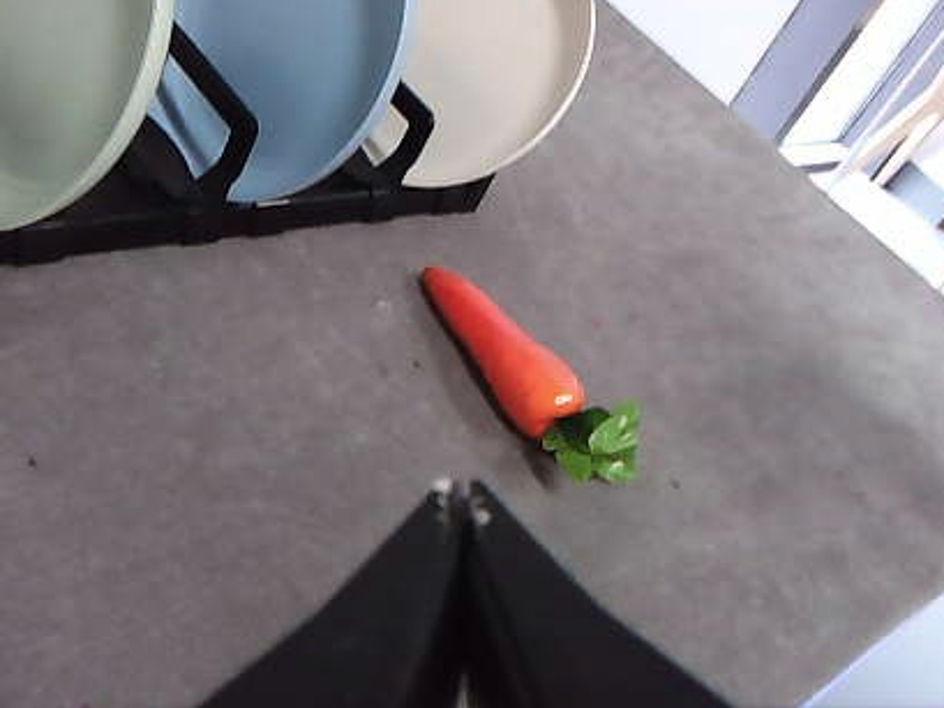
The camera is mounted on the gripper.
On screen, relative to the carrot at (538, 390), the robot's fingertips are lower.
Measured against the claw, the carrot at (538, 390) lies right.
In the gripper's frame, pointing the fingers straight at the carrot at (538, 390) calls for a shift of 0.042m right and 0.168m down.
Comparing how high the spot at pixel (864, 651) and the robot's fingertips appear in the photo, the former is lower.
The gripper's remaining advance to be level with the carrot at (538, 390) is 0.396m.
